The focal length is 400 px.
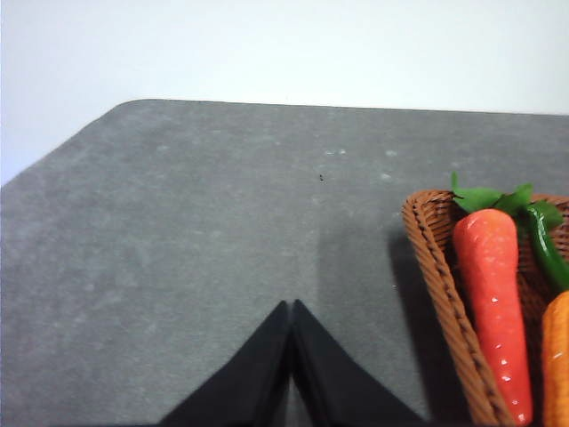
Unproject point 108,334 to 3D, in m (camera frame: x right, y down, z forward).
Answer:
(-0.127, 0.083, 0.275)

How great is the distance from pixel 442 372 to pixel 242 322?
13.6cm

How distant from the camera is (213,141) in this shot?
0.575 metres

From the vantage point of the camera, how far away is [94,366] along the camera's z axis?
253 millimetres

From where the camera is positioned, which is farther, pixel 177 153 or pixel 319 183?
pixel 177 153

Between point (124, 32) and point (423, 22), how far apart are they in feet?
1.616

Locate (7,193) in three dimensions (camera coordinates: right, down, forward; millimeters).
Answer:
(-306, -21, 430)

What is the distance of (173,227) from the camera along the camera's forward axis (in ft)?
1.269

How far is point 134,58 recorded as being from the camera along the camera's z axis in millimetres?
699

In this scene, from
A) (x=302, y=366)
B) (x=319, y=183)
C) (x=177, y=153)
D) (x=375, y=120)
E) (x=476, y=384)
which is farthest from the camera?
(x=375, y=120)

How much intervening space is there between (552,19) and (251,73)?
1.618ft

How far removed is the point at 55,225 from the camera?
383 millimetres

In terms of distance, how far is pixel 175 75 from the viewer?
711mm

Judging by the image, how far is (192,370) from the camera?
253 millimetres

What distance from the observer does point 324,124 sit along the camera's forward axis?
2.133ft

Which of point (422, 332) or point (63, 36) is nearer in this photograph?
point (422, 332)

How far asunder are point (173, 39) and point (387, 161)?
1.383ft

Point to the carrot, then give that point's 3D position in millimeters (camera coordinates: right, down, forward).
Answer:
[491,310], at (117, 59, 242)
